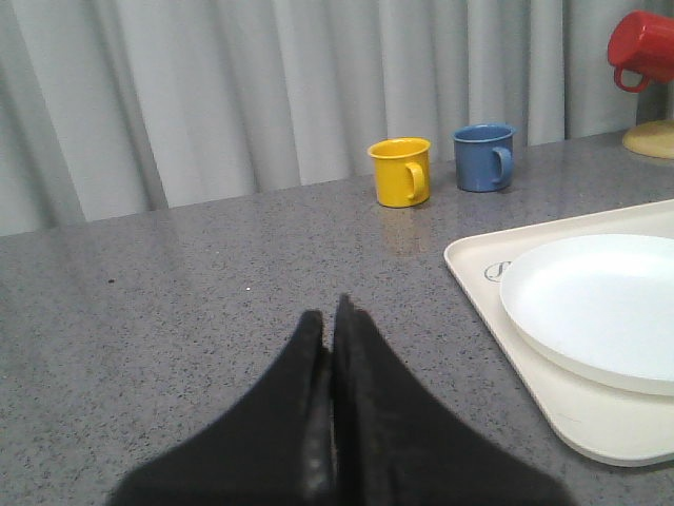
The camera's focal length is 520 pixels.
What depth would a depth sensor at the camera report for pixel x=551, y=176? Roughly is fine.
Roughly 663 mm

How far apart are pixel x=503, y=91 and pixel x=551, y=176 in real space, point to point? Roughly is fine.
Roughly 164 mm

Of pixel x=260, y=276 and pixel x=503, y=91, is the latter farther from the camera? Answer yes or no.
Yes

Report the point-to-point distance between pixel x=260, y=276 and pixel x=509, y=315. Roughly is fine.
Roughly 255 mm

